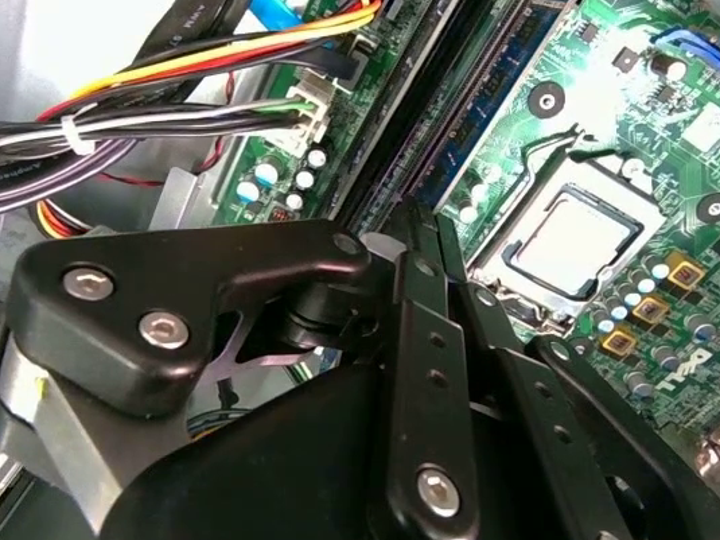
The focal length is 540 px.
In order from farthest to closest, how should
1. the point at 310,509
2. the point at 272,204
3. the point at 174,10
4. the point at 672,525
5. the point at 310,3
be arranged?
the point at 272,204, the point at 310,3, the point at 174,10, the point at 672,525, the point at 310,509

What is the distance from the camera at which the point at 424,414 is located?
0.251ft

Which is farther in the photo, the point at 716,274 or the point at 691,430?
the point at 691,430

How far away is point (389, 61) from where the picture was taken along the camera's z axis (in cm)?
16.4

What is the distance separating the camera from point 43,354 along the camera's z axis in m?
0.074

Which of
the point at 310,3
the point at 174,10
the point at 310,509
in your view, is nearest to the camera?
the point at 310,509

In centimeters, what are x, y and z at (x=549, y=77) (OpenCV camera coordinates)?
(6.0, -6.1, 16.6)

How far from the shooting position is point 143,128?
5.12 inches

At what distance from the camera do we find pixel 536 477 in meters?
0.077

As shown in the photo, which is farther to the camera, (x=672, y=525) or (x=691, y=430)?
(x=691, y=430)

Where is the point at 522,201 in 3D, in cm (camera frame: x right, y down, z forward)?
(5.7, -2.4, 18.5)

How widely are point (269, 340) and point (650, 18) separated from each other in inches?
5.72

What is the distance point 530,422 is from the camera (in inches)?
3.33

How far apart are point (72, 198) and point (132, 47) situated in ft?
0.217

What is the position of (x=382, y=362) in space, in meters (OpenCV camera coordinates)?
(0.004, 0.017, 0.095)

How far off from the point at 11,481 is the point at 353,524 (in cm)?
16.4

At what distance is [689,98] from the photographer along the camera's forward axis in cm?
16.6

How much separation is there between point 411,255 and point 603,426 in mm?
54

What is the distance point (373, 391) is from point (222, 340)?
0.032 metres

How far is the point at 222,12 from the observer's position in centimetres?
12.0

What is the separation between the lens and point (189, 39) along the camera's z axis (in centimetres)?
12.2

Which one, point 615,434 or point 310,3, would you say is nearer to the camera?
point 615,434
